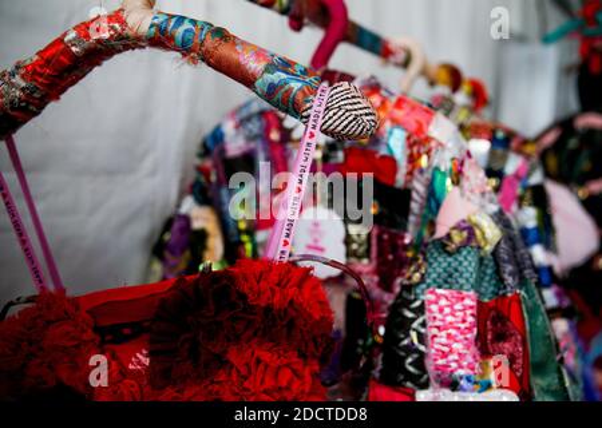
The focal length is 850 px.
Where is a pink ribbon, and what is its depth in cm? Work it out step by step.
Pixel: (297, 183)
Endpoints: (274, 260), (325, 84)
Size in the image = sqrt((325 - 274)^2 + (260 - 84)^2) = 183 px
Real size: about 14.0 cm
Depth = focal length * real size / size in the image = 850 * 14.0 / 183 = 65.0 cm
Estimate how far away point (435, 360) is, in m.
0.759
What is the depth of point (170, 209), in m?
0.922
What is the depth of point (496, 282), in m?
0.804
